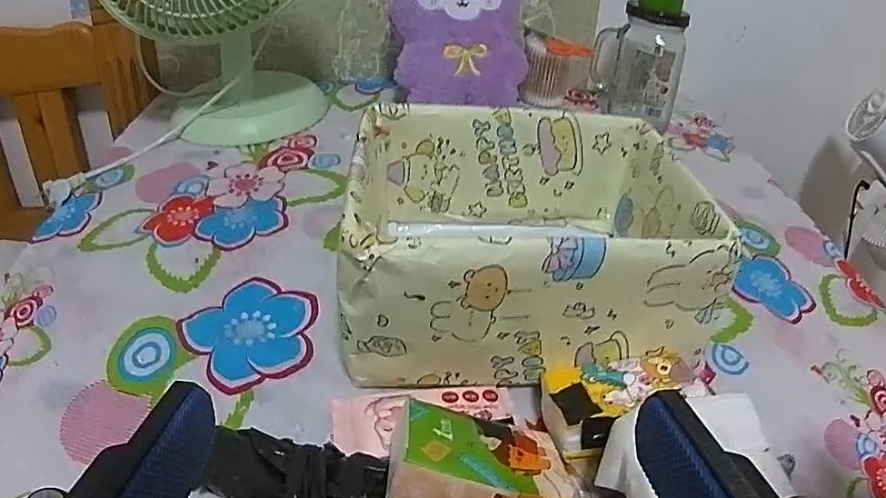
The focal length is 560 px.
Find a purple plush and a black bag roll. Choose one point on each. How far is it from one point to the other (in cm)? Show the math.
Purple plush: at (462, 34), depth ≈ 53.8 cm
Black bag roll: at (317, 493), depth ≈ 20.5 cm
Offset in the image plane ≈ 31.5 cm
Depth offset = 53.8 − 20.5 = 33.3 cm
Total distance = √(offset in the image plane² + depth offset²) = √(31.5² + 33.3²) = 45.8 cm
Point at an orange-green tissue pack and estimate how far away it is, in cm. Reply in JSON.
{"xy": [472, 462], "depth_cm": 20.6}
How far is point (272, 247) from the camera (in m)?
0.389
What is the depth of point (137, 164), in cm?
48.3
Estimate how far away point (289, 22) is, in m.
0.635
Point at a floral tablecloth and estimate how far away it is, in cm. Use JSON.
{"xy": [235, 316], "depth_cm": 32.8}
